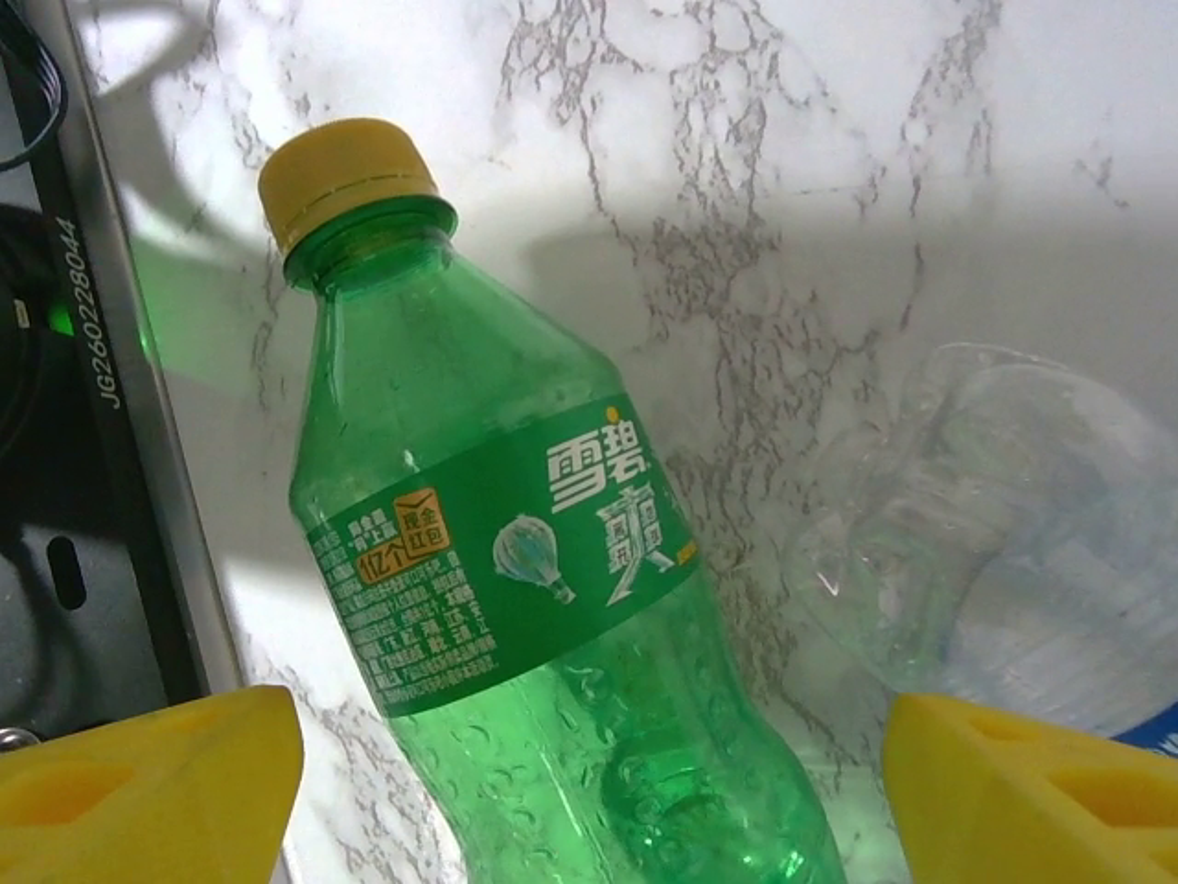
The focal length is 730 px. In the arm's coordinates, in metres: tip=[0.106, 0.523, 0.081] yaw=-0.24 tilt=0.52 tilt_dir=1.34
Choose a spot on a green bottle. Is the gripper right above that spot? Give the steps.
Green bottle: at (485, 505)
Where the gripper would land: (593, 708)
Offset right in the image: about -0.015 m
Offset up in the image: about 0.029 m
Image right, in the arm's axes = (cos(yaw), sin(yaw)) = (cos(-0.24), sin(-0.24)) = (0.971, -0.238)
Image up, in the arm's axes = (-sin(yaw), cos(yaw)) = (0.238, 0.971)
Move = offset right * image right + offset up * image up = -0.015 * (0.971, -0.238) + 0.029 * (0.238, 0.971) = (-0.008, 0.032) m
Target = tip + move = (0.106, 0.523) + (-0.008, 0.032) = (0.098, 0.555) m
Length of the move = sqrt((-0.008)^2 + 0.032^2) = 0.033 m
Lined up (within 0.02 m)? 0.033 >= 0.02, so no
